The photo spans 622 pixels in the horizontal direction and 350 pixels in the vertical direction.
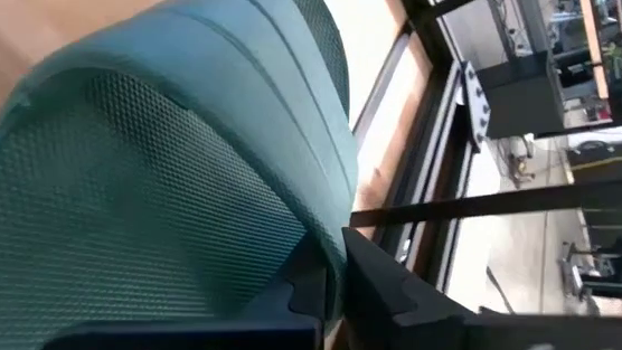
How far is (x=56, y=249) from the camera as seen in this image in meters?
0.098

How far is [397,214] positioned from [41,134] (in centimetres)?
12.5

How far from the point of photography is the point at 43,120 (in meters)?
0.090

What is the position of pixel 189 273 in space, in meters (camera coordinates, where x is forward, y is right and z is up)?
(0.122, -0.041, -0.034)

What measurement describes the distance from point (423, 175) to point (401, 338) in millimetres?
194

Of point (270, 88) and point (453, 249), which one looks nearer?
point (270, 88)

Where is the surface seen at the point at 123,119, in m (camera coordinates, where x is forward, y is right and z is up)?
(0.105, -0.055, 0.016)

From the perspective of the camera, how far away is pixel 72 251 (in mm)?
101

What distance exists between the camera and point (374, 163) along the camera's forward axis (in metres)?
0.229

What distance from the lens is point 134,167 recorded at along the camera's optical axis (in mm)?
111

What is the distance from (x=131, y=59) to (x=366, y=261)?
0.063m

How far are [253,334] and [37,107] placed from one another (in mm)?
86

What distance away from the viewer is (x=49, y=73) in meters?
0.074

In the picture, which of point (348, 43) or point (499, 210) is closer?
point (499, 210)

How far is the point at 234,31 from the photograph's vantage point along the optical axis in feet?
0.263

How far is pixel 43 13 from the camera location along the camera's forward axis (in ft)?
0.348

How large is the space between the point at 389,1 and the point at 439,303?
268mm

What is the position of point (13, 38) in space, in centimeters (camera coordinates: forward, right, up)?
(10.0, -8.3, 3.8)

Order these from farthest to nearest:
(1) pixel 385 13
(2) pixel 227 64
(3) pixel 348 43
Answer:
(1) pixel 385 13
(3) pixel 348 43
(2) pixel 227 64

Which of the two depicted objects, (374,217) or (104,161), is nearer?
(104,161)

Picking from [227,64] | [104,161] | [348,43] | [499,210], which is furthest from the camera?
[348,43]

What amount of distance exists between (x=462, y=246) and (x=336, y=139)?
0.210m

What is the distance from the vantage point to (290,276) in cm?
7.3
